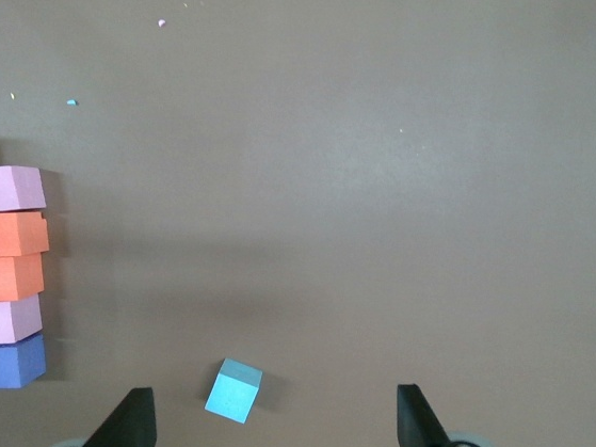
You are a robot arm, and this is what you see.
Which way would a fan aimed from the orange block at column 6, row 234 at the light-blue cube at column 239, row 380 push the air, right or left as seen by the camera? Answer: Right.
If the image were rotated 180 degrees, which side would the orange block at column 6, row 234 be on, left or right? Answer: Right.
